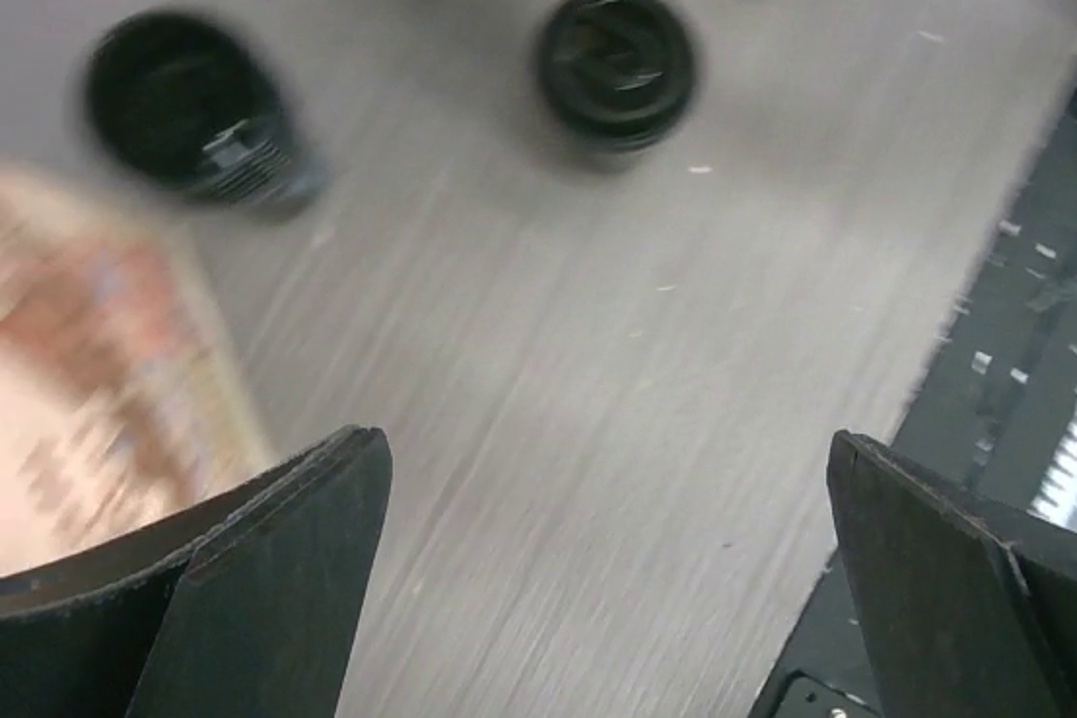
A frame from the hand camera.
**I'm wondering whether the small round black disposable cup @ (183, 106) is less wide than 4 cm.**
no

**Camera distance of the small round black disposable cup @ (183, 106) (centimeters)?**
~41.0 cm

